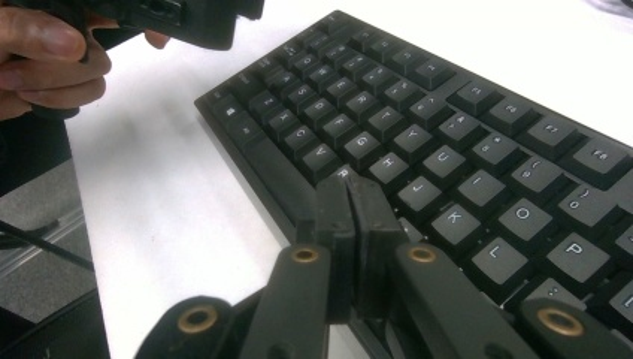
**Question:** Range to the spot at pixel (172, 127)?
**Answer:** Approximately 9.3 inches.

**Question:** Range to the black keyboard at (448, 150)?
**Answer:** Approximately 5.5 inches.

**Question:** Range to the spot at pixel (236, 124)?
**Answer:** Approximately 7.5 inches.

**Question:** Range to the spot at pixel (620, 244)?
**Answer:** Approximately 4.1 inches.

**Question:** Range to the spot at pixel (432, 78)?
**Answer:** Approximately 6.7 inches.

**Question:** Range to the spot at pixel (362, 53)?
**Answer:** Approximately 8.1 inches.

